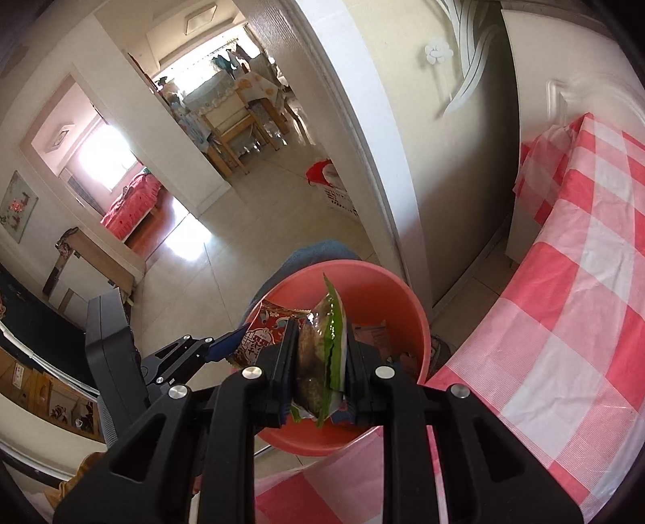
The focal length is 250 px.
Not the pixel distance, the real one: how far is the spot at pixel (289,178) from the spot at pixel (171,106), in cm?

138.4 centimetres

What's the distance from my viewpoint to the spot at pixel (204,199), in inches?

79.1 inches

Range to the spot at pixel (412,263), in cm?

41.4 centimetres

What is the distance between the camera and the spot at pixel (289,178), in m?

1.594 metres

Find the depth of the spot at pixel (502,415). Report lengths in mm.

86 millimetres

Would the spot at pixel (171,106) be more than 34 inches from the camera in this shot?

yes

